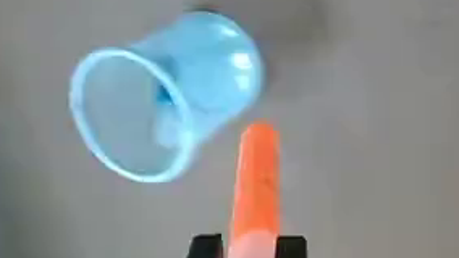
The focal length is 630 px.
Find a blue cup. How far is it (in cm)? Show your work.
Pixel: (130, 113)
Edges: (82, 136), (263, 62)
Apparent span = sqrt((263 - 82)^2 + (136 - 62)^2) = 196 px
Real span ≈ 13.0 cm
Depth = focal length * real span / apparent span = 630 * 13.0 / 196 = 41.8 cm
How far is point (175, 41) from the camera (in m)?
0.396
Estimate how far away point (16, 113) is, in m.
0.575
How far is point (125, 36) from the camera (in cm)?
49.0
